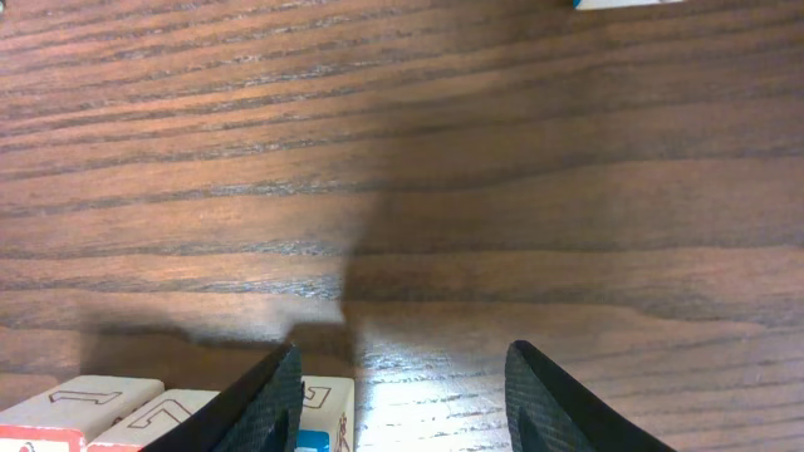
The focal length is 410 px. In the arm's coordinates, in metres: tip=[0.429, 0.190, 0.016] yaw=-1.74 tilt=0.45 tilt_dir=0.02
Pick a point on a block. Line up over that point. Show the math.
Block: at (57, 421)
Spot straight below the gripper: (405, 344)
Offset right in the picture ≈ -0.085 m
Offset up in the picture ≈ -0.014 m
Picture right, in the arm's axes = (cos(yaw), sin(yaw)) = (cos(-1.74), sin(-1.74)) = (-0.168, -0.986)
Picture up, in the arm's axes = (-sin(yaw), cos(yaw)) = (0.986, -0.168)
Move = offset right × picture right + offset up × picture up = -0.085 × (-0.168, -0.986) + (-0.014) × (0.986, -0.168) = (0.000, 0.086) m
Target = tip + move = (0.429, 0.190) + (0.000, 0.086) = (0.429, 0.276) m
Distance to move = √(0.000² + 0.086²) = 0.086 m
Lined up already (within 0.02 m)? 0.086 ≥ 0.02, so no
